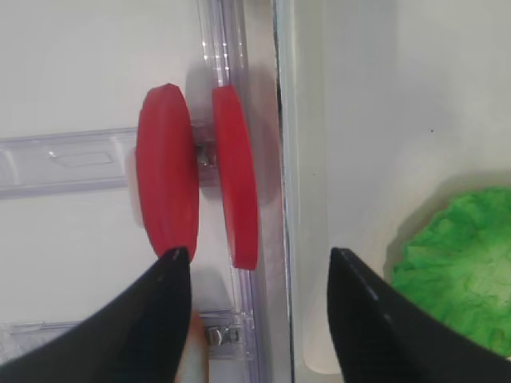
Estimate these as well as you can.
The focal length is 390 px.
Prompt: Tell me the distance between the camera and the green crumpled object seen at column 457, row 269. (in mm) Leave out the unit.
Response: 226

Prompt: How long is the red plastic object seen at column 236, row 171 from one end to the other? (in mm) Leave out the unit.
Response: 76

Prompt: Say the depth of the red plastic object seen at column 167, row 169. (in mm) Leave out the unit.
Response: 147

